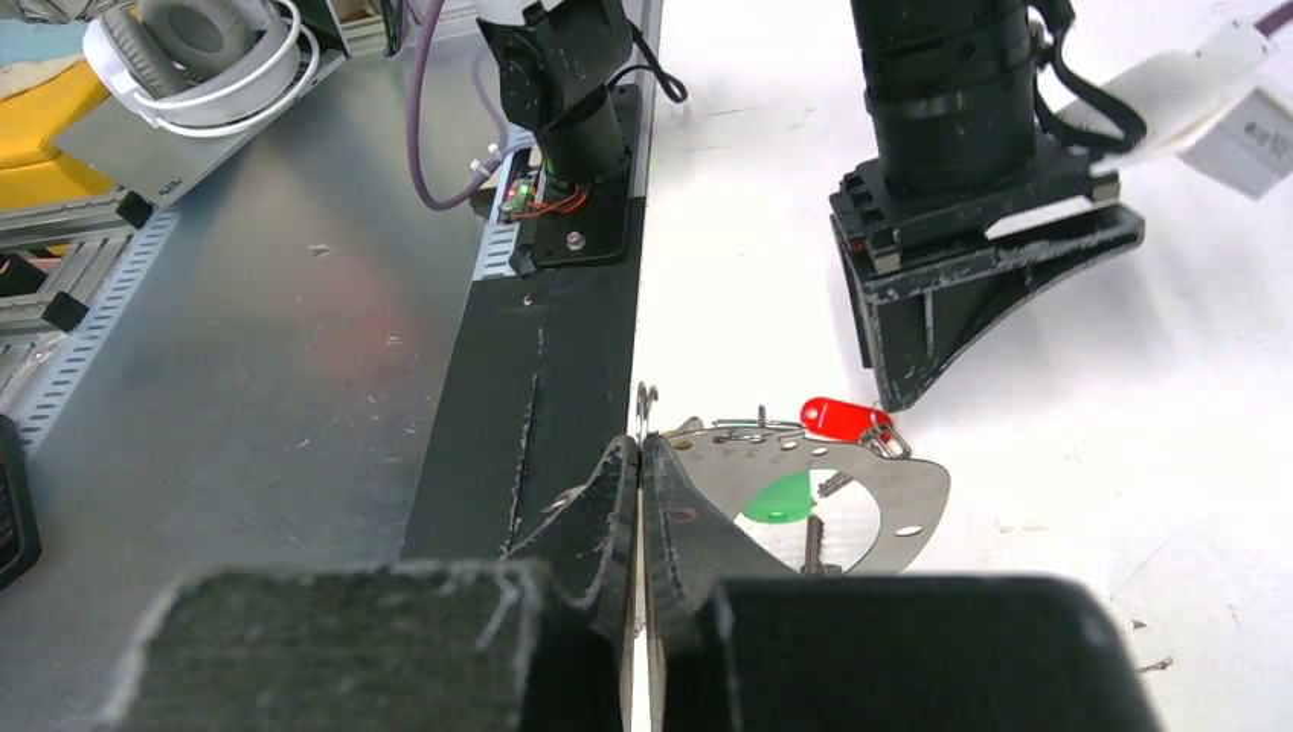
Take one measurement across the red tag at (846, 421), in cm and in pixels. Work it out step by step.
Physical size ~ 3.8 cm
Edge pixels: (801, 411), (872, 428)
Size in the image = sqrt((872 - 801)**2 + (428 - 411)**2) = 73 px
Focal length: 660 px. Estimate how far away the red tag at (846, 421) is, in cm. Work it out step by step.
Depth = focal length * physical size / size in the image = 660 * 3.8 / 73 = 34.4 cm
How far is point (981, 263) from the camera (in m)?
0.246
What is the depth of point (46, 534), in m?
0.437
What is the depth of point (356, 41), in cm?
69.8
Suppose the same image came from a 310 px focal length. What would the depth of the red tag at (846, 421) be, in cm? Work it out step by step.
Depth = focal length * physical size / size in the image = 310 * 3.8 / 73 = 16.1 cm
